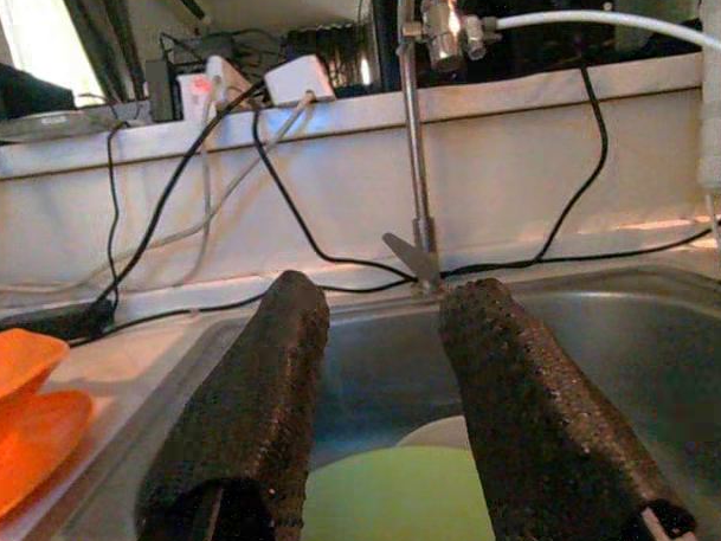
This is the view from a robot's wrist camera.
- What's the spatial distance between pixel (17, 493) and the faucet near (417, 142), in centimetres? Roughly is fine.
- 46 cm.
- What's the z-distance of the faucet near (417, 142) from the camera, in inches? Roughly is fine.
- 21 in.
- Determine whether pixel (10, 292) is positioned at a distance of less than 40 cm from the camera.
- No.
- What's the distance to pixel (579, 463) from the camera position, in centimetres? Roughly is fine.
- 6 cm.
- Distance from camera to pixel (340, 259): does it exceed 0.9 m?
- No.
